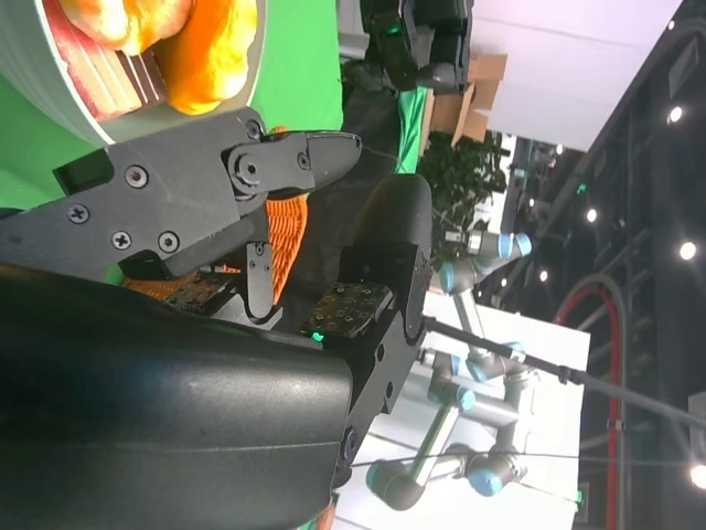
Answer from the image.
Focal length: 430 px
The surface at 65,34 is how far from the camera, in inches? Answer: The camera is 8 in from the surface at 65,34.
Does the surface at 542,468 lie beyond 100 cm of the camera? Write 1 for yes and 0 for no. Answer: 1
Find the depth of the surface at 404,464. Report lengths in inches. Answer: Looks like 58 in.
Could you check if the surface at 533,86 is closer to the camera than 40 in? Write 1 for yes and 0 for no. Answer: 0
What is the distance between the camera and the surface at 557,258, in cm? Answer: It's roughly 560 cm from the lens.
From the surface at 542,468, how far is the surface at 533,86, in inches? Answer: I'd say 76 in.
